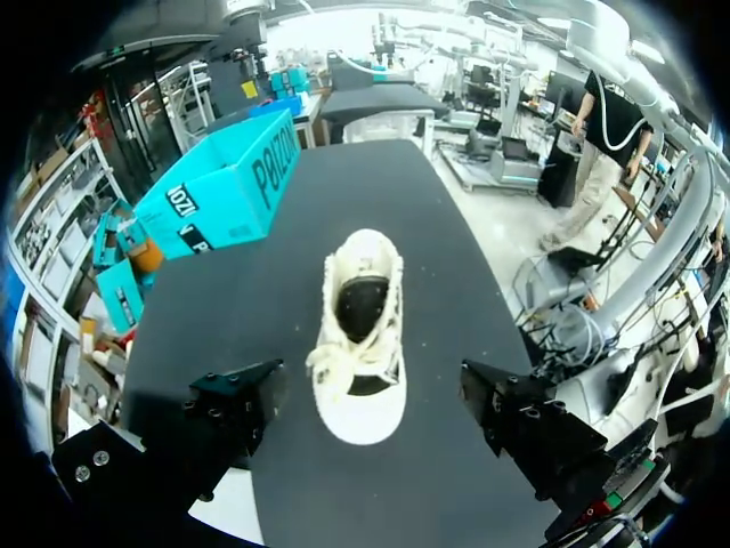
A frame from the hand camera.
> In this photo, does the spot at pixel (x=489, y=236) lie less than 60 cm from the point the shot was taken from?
no
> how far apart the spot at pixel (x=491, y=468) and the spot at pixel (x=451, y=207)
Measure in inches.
about 17.6 in
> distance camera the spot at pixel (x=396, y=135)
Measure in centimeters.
about 224.0 cm
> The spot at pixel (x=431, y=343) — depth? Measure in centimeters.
about 28.6 cm
